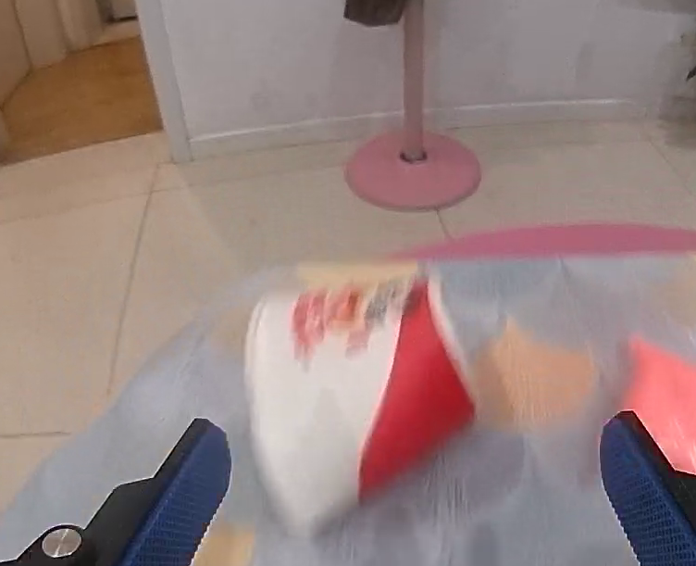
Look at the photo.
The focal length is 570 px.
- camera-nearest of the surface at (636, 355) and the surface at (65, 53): The surface at (636, 355)
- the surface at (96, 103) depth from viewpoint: 2.12 metres
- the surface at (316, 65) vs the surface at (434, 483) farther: The surface at (316, 65)
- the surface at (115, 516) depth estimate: 0.08 metres
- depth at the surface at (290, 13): 1.42 metres
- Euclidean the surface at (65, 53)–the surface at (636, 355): 3.21 metres
